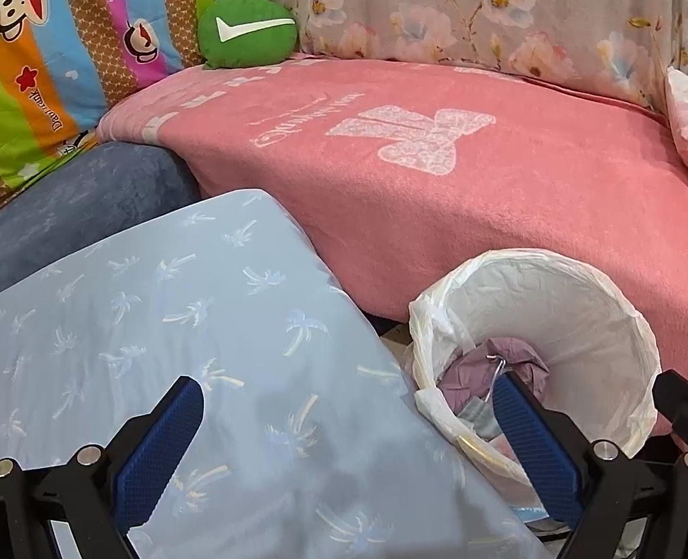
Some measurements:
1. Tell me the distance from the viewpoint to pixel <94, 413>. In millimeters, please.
Depth: 259 millimeters.
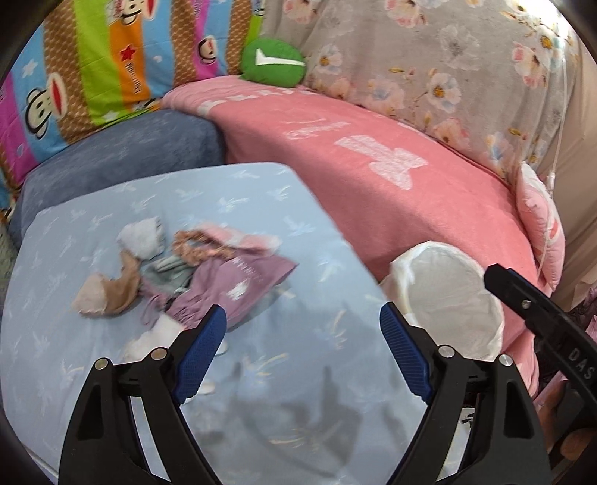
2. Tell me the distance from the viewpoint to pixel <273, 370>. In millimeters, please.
Depth: 208 millimeters.
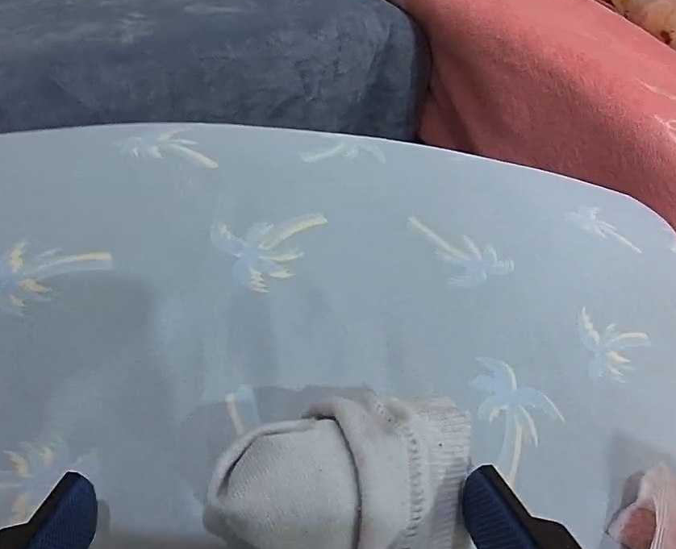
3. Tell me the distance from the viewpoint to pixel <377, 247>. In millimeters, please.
Depth: 212 millimeters.
